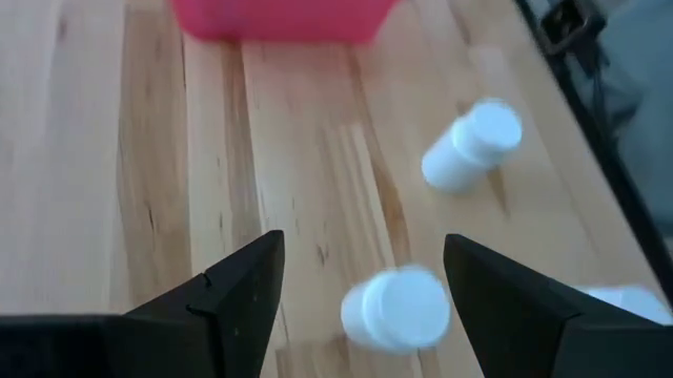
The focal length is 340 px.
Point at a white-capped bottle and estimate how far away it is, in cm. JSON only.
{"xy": [480, 140], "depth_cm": 21.4}
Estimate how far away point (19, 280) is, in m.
0.19
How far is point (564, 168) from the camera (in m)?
0.32
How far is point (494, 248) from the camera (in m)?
0.26
